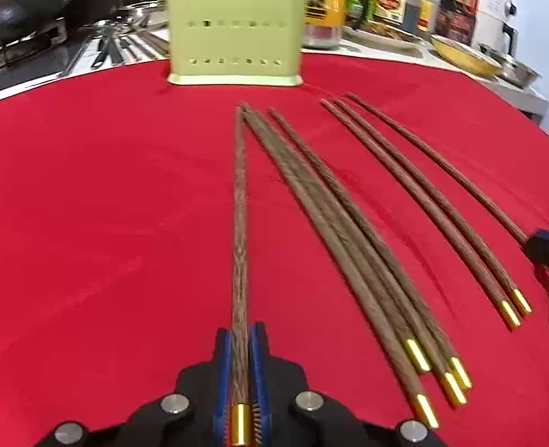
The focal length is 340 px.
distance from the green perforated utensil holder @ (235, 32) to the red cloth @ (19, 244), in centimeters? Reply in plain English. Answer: The direct distance between the green perforated utensil holder @ (235, 32) and the red cloth @ (19, 244) works out to 26.6 centimeters.
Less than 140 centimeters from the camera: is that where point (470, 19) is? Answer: yes
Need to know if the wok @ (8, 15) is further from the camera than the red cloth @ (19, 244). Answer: yes
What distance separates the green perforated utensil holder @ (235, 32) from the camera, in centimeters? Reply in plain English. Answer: In this image, the depth of the green perforated utensil holder @ (235, 32) is roughly 29.1 centimeters.
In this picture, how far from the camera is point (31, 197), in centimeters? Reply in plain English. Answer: The range from the camera to point (31, 197) is 18.0 centimeters.
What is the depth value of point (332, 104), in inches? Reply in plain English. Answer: From the lens, point (332, 104) is about 12.2 inches away.
